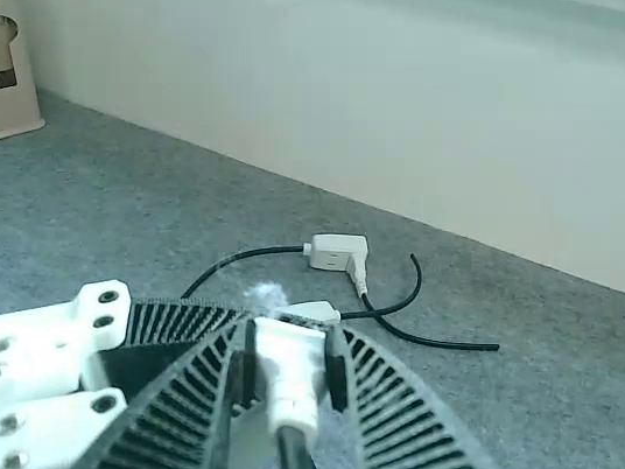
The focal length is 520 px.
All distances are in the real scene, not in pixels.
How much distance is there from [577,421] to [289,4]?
1.468 ft

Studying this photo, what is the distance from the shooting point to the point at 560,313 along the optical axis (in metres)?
0.475

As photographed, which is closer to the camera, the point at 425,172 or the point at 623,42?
the point at 623,42

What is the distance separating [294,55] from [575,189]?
307 mm

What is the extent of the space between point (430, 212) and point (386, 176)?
0.062 meters

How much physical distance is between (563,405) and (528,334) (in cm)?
7.2

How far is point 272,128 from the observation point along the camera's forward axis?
23.98 inches

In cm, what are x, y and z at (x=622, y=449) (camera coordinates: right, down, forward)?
(21.6, 15.0, 36.2)

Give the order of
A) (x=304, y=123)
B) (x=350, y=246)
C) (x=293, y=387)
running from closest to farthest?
1. (x=293, y=387)
2. (x=350, y=246)
3. (x=304, y=123)

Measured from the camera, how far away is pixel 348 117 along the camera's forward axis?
1.826 ft

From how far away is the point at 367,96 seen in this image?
1.751 feet

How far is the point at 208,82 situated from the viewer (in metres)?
0.620

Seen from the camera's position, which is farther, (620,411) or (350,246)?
(350,246)

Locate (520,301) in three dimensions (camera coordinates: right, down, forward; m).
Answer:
(0.192, 0.062, 0.481)

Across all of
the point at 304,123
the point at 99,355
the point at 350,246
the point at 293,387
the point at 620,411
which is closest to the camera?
the point at 293,387

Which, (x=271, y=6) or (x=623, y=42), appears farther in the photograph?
(x=271, y=6)

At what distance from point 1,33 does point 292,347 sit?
0.660 meters

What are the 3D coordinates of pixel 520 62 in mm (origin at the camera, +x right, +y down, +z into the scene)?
(179, -148, 447)

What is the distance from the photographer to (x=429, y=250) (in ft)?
1.749

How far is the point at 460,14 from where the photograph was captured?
17.83 inches

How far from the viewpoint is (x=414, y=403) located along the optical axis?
0.096 metres

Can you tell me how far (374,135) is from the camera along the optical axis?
553 mm

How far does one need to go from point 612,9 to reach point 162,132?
520 millimetres
